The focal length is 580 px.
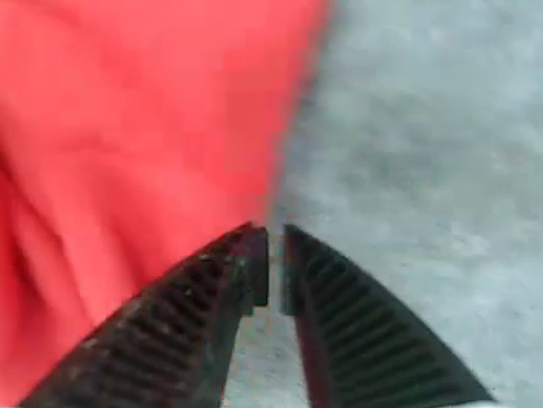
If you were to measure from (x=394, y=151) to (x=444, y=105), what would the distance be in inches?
0.64

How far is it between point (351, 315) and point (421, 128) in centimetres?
4.8

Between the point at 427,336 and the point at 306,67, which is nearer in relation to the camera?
the point at 427,336

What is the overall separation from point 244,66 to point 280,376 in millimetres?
119

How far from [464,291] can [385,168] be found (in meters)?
0.049

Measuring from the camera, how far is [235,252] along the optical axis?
0.125 meters

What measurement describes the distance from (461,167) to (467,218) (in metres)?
0.017

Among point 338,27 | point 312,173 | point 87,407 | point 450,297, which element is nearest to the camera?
point 87,407

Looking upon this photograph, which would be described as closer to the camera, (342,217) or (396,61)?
(396,61)

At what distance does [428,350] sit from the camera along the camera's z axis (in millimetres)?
94

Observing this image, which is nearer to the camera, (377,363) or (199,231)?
(377,363)

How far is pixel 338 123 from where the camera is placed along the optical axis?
131 millimetres

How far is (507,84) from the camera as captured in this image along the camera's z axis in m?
0.119

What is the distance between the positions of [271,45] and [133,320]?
0.198 feet

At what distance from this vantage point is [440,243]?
0.500 feet

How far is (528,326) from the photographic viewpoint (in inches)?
6.70

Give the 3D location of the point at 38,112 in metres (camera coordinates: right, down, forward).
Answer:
(-0.056, -0.022, 0.144)

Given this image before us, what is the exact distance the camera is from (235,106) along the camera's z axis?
0.432 ft

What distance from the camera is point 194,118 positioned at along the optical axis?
0.445 feet

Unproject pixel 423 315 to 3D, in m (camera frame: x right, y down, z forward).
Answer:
(0.045, 0.033, 0.172)

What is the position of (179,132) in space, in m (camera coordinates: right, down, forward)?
(-0.022, -0.017, 0.140)

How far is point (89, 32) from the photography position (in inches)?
4.98

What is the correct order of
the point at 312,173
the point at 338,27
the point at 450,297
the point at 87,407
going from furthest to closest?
the point at 450,297, the point at 312,173, the point at 338,27, the point at 87,407
